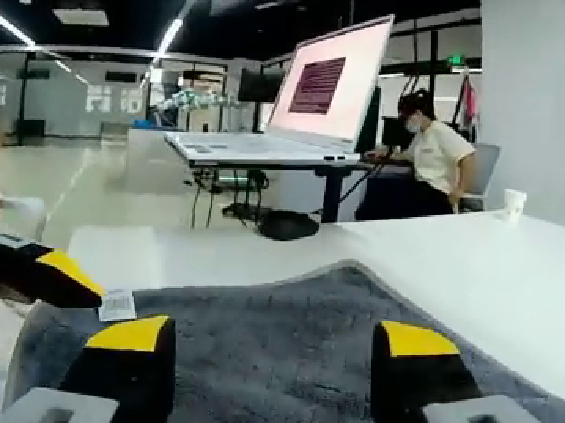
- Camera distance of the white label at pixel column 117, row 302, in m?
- I'd say 0.238 m.
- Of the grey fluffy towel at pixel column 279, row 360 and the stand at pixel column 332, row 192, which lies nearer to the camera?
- It's the grey fluffy towel.
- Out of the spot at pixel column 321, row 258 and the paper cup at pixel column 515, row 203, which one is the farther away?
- The paper cup at pixel column 515, row 203 is more distant.
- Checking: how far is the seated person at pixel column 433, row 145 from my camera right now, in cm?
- Maybe 195.9 cm.
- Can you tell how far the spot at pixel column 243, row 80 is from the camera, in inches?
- Approximately 118.2 in.
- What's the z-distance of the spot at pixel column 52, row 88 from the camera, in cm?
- Maybe 453.8 cm.
